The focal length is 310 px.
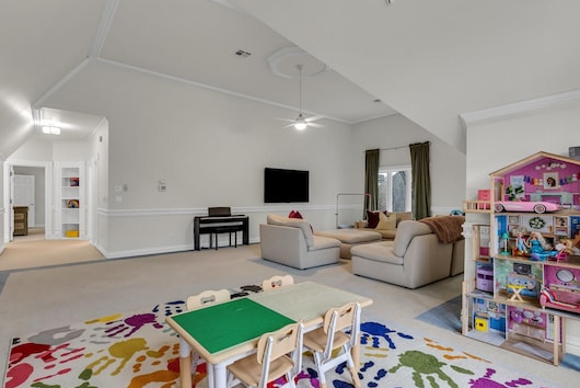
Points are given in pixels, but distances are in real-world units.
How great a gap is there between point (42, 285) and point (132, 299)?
1.49 metres

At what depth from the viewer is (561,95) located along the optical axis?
231 cm

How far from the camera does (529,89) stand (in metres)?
2.36

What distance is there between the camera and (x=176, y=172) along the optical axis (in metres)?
6.05

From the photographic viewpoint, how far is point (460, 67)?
7.98 feet

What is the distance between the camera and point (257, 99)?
723 cm

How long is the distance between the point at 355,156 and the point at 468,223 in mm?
6815

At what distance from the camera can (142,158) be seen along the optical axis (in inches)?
222

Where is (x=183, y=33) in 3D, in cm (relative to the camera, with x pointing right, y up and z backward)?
(-152, 227, -432)

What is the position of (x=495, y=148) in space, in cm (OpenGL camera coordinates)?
(170, 37, -267)

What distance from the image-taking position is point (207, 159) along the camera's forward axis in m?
6.47

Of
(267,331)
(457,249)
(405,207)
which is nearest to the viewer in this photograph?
(267,331)

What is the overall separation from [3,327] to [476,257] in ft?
13.7

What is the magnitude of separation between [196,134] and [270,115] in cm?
207

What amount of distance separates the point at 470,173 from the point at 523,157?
382mm

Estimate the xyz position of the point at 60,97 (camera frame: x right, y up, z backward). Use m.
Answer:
(-3.83, 1.61, -4.93)

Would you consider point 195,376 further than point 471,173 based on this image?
No

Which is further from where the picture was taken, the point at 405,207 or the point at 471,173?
the point at 405,207

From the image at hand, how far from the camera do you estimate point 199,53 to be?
4923 millimetres

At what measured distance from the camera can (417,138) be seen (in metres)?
8.00

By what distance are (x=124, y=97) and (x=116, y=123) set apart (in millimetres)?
497

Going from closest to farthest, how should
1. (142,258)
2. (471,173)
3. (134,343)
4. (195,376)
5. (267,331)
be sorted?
(267,331) → (195,376) → (134,343) → (471,173) → (142,258)

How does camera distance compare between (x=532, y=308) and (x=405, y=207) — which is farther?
(x=405, y=207)
